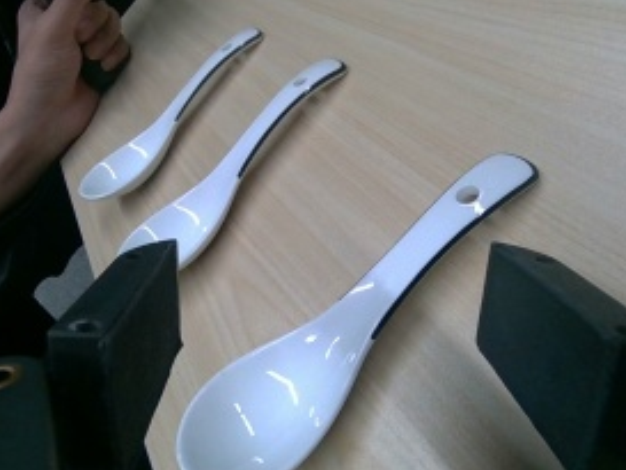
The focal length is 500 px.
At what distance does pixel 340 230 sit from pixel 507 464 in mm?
92

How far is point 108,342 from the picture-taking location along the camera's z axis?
65 mm

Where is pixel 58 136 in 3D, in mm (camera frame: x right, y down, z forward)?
(-191, -74, 362)

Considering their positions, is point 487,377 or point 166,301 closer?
point 166,301

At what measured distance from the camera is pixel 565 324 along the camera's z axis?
0.076 metres

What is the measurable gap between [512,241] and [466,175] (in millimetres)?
24

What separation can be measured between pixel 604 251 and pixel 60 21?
0.345 meters

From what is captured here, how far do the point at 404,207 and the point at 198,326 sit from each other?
0.097 meters

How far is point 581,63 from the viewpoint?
15.8 centimetres

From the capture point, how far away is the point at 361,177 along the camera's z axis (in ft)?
0.621

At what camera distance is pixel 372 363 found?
0.152m

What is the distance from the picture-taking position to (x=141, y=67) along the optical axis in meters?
0.367

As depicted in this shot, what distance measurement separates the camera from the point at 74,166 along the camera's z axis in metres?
0.356

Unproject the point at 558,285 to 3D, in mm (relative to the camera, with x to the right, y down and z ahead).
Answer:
(38, 8, 80)

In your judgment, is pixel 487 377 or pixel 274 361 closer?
pixel 487 377

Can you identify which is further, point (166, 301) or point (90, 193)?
point (90, 193)

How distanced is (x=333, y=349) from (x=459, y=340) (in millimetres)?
36

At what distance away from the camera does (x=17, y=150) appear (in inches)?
13.61

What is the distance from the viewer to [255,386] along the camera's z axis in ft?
0.511

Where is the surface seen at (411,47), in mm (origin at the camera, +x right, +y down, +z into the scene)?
(40, -77, 205)

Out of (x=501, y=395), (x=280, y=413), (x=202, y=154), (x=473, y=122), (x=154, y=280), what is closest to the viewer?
(x=154, y=280)

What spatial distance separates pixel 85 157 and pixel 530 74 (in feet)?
0.989

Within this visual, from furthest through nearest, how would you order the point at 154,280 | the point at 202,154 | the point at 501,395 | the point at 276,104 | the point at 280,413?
the point at 202,154
the point at 276,104
the point at 280,413
the point at 501,395
the point at 154,280
